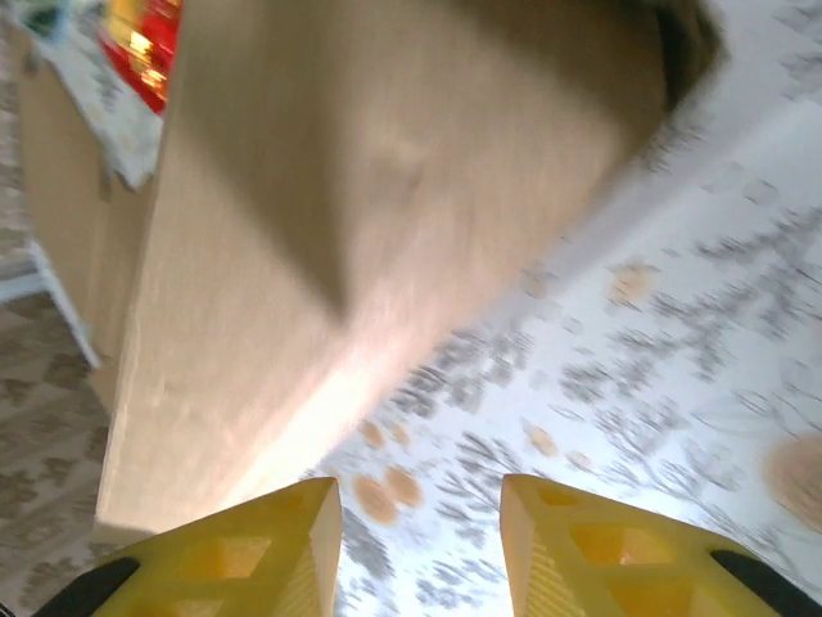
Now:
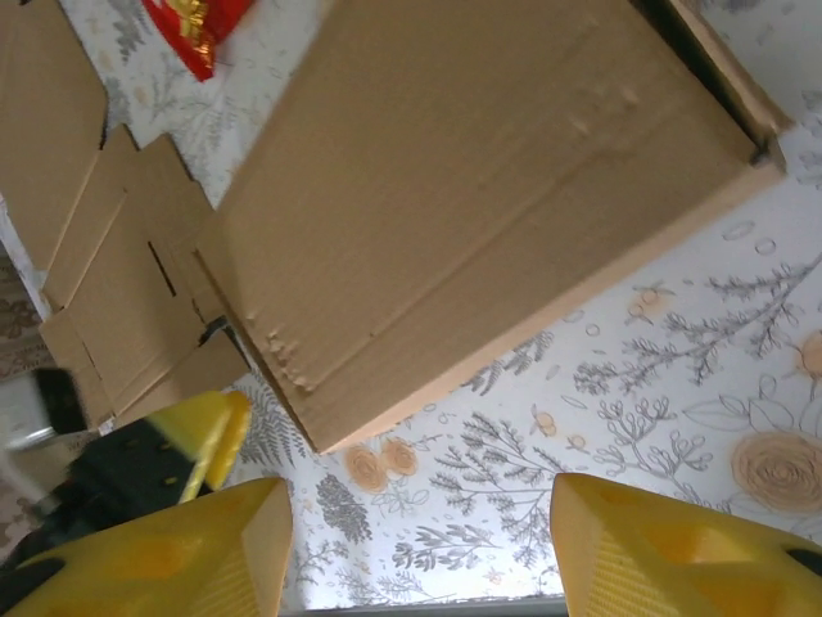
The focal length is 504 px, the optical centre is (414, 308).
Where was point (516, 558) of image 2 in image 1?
hidden
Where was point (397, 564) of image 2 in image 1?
[421, 602]
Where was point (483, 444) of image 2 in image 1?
[480, 467]
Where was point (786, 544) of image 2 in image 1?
on the gripper
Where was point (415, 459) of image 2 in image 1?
[419, 488]
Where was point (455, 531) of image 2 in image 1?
[470, 566]
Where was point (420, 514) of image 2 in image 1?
[434, 548]
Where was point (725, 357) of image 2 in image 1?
[733, 342]
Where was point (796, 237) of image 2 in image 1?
[799, 172]
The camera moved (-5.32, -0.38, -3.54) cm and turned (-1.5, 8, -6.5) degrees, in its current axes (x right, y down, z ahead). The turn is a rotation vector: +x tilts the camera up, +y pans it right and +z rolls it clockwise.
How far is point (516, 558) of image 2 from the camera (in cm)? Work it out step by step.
Match in image 1: hidden, so can't triangulate
Depth: about 31.6 cm
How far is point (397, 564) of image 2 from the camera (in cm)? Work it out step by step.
Match in image 1: (421, 602)
Lens distortion: small
Without the rotation = (421, 602) rotated by (1.5, -8, 6.5) degrees = (318, 583)
Shift in x = 318 - 397 = -79 px
Pixels from centre = 318 - 414 = -96 px
Depth = (focal length * move right - pixels from centre * move ahead) / shift = (504 * (-5.32) - (-96) * (-3.54)) / (-79) = (-2681.28 - 339.84) / (-79) = -3021.12 / (-79) = 38.2 cm
